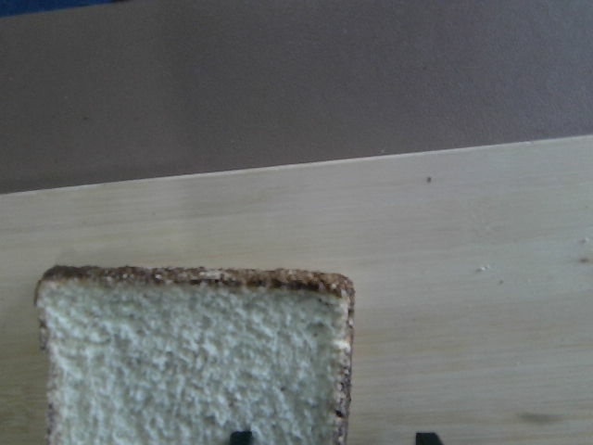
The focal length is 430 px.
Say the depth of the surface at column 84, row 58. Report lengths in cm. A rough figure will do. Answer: Approx. 17 centimeters.
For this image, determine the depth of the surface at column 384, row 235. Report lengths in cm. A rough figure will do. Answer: Approx. 16 centimeters.
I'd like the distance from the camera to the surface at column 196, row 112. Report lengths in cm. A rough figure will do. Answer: Approx. 17 centimeters.
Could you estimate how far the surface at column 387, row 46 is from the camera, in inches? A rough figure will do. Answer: Approx. 7 inches.
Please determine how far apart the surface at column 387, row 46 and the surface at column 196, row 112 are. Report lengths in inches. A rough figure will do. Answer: Approx. 3 inches.
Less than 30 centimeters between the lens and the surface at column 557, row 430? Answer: Yes.
